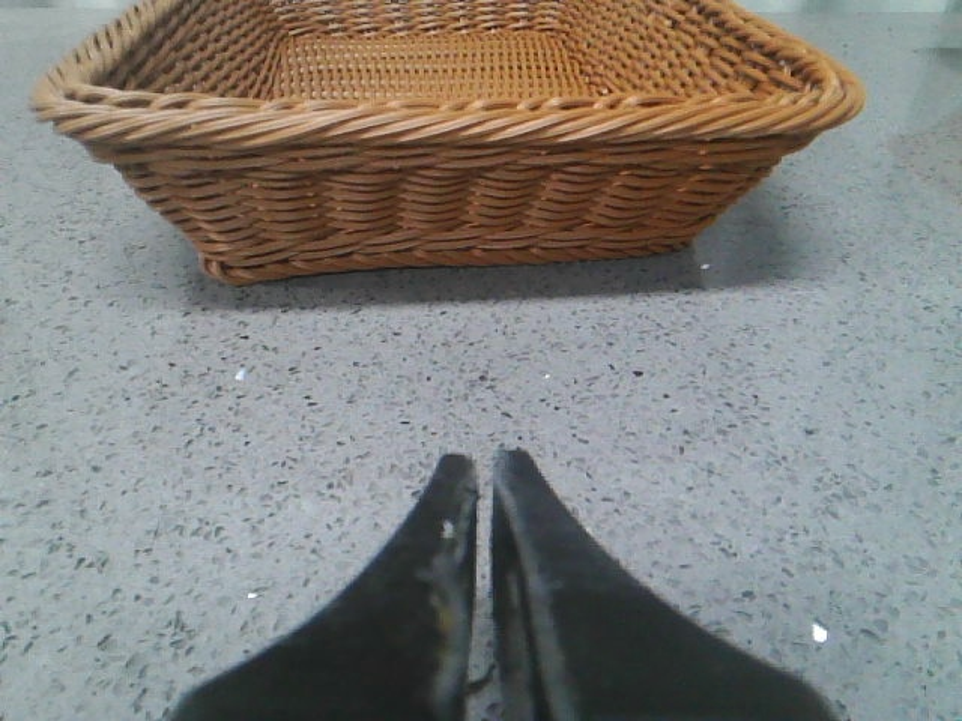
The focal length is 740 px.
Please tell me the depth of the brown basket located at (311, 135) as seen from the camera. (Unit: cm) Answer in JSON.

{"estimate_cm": 19.0}

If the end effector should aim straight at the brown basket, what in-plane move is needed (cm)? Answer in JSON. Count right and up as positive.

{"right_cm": -4.2, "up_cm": 5.2}

